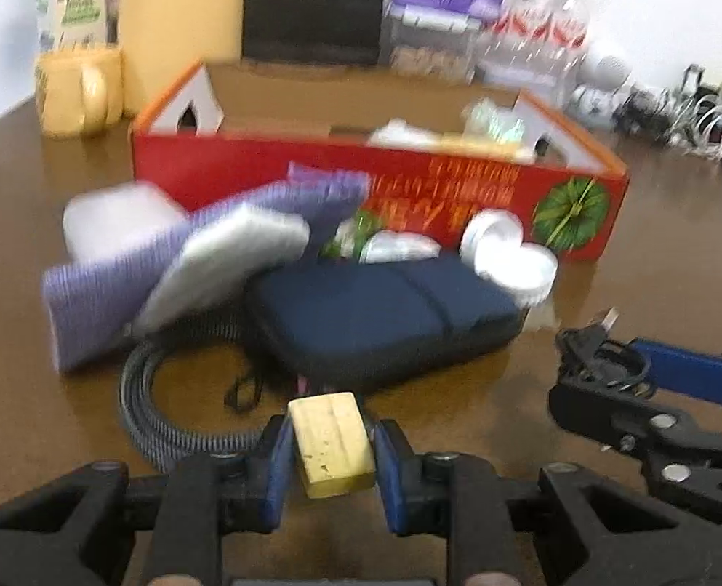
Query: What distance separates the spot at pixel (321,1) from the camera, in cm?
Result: About 60.7 centimeters
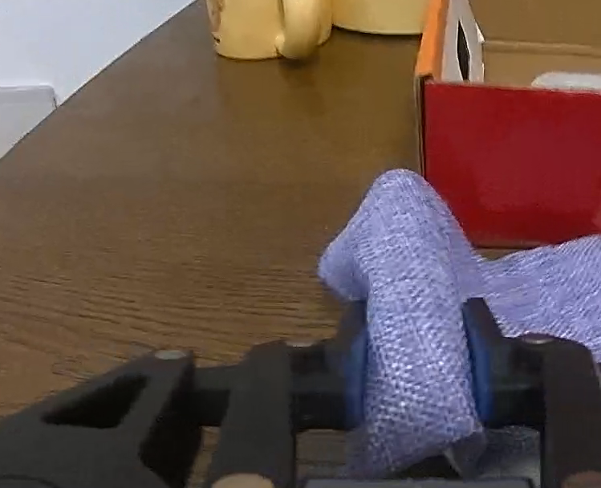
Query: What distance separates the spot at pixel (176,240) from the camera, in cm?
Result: About 26.2 centimeters
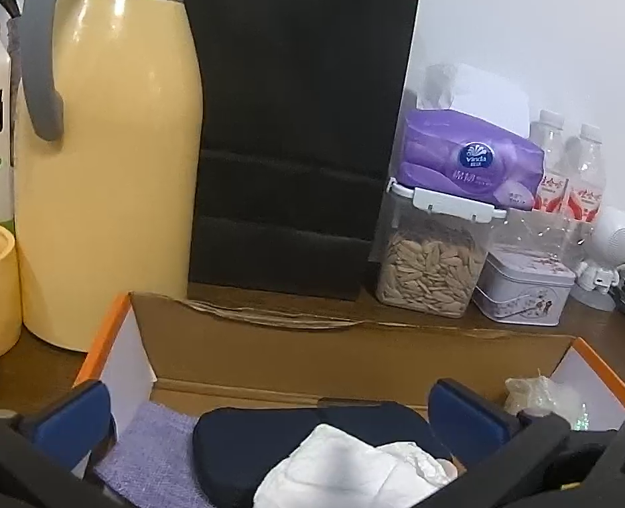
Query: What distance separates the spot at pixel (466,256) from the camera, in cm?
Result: About 47.4 centimeters
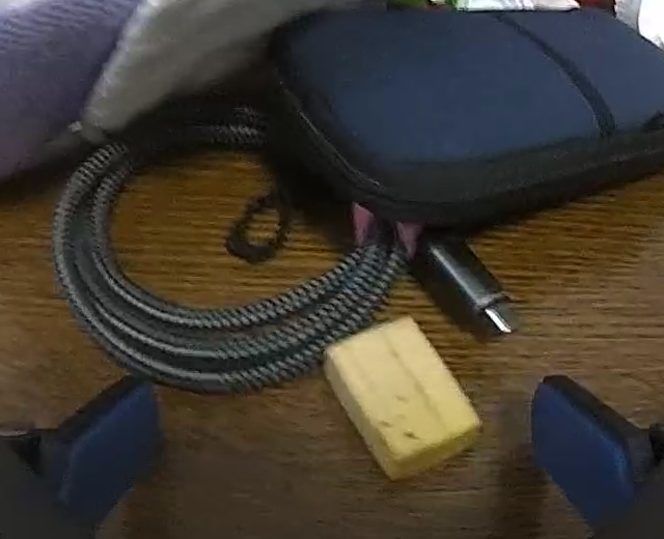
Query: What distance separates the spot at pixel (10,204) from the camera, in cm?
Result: About 21.0 centimeters
